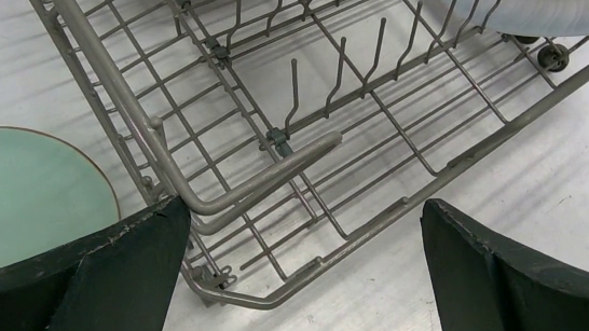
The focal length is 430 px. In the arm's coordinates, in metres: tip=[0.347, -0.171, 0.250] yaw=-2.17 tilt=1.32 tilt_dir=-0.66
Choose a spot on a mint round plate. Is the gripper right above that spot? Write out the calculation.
Mint round plate: at (48, 197)
Where the gripper would land: (254, 291)
Error right in the picture ≈ -0.179 m
Error up in the picture ≈ 0.069 m
Picture right, in the arm's axes = (cos(yaw), sin(yaw)) = (cos(-2.17), sin(-2.17)) = (-0.564, -0.826)
Picture up, in the arm's axes = (-sin(yaw), cos(yaw)) = (0.826, -0.564)
Move = error right × picture right + error up × picture up = -0.179 × (-0.564, -0.826) + 0.069 × (0.826, -0.564) = (0.158, 0.109) m
Goal = tip + move = (0.347, -0.171) + (0.158, 0.109) = (0.505, -0.062) m
Distance to move = √(0.158² + 0.109²) = 0.192 m
Lined up (within 0.02 m)? 0.192 ≥ 0.02, so no
